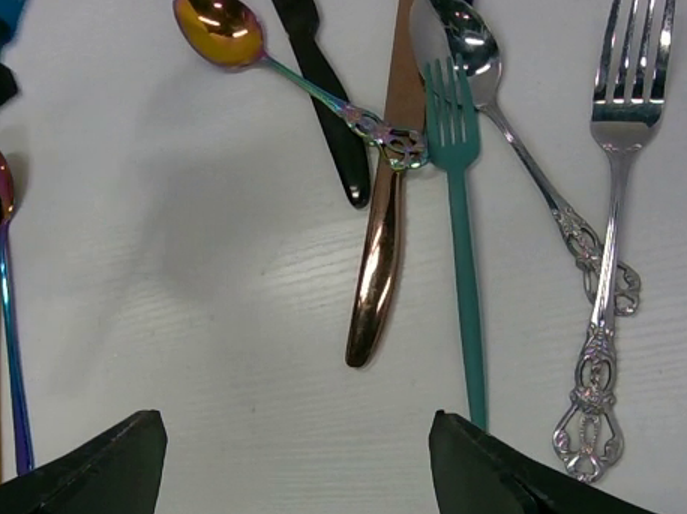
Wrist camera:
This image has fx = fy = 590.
**Question:** If you removed whichever of the teal fork at (450, 111) or the silver fork at (630, 86) is further left in the image, which would remain?
**Answer:** the silver fork

**Question:** Drawing a vertical line through the silver fork at (630, 86), how many of the teal fork at (450, 111) and the silver fork at (630, 86) lie strictly to its left in the picture: one or none?
**Answer:** one

